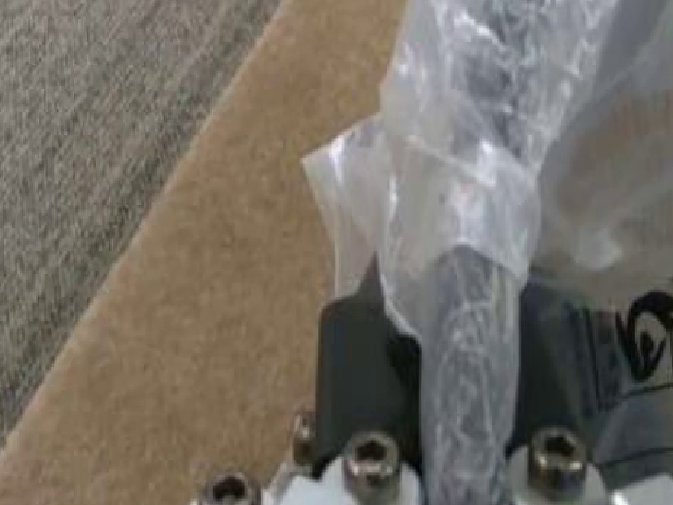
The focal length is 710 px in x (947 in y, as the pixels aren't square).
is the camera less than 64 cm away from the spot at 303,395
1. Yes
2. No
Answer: 1
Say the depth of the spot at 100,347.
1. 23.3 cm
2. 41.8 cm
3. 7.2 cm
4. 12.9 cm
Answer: 2
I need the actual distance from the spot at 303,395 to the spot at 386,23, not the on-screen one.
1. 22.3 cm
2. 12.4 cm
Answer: 1
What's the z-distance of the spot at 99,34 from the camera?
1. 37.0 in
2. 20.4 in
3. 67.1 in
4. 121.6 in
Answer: 2
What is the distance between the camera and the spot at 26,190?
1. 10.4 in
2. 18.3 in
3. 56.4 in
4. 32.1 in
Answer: 2
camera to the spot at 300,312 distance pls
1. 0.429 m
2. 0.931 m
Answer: 1
